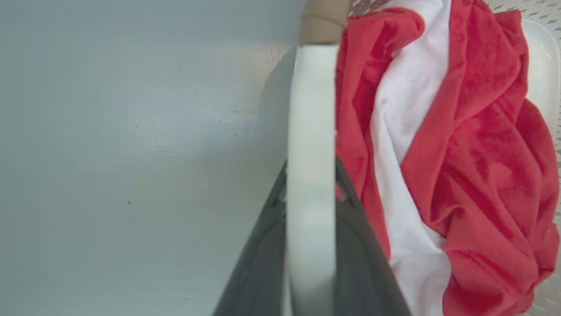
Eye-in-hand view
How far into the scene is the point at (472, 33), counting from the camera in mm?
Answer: I'd say 148 millimetres.
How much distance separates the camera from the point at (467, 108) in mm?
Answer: It's 139 millimetres away.
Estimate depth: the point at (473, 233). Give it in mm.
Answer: 128 millimetres, roughly.
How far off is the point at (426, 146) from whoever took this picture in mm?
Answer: About 134 millimetres.
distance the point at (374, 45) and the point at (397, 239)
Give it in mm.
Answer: Around 91 millimetres.
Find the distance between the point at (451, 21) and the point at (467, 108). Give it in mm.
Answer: Looks like 44 millimetres.
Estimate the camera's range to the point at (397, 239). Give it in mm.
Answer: Depth: 138 millimetres.
